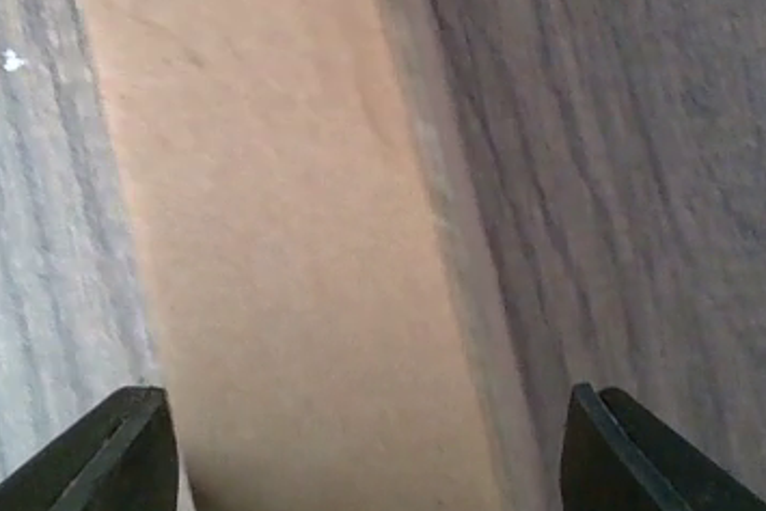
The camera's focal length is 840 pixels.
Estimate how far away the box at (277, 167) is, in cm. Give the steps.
Real size ≈ 2.6 cm
Edges: (127, 206), (414, 133)
Apparent size = √((414 − 127)² + (206 − 133)²) = 296 px
Depth = focal length × real size / apparent size = 840 × 2.6 / 296 = 7.4 cm
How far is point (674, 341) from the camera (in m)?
0.213
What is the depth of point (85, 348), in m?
0.205
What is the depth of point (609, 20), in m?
0.216
